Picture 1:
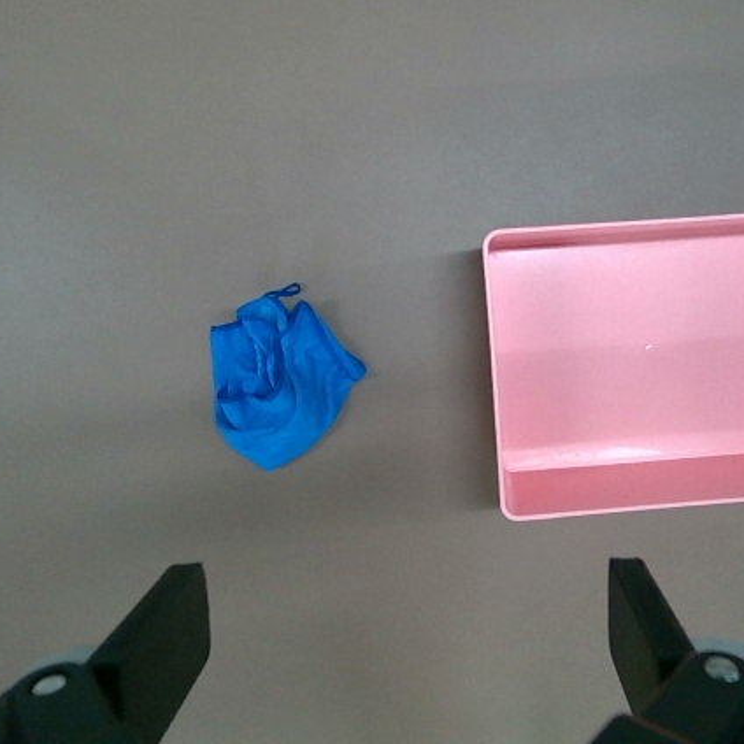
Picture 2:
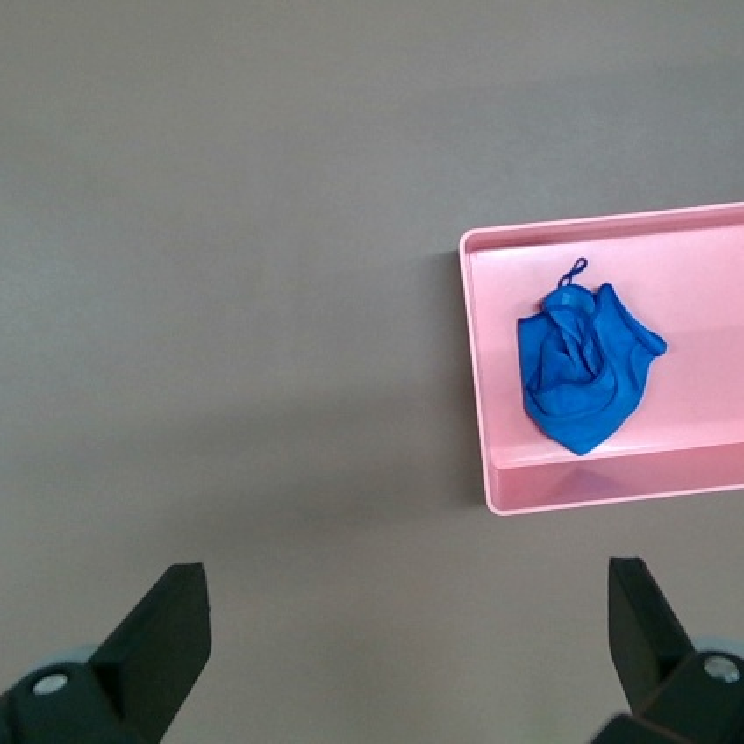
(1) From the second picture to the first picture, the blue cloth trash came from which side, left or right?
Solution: right
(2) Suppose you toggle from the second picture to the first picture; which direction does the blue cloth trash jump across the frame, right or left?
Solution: left
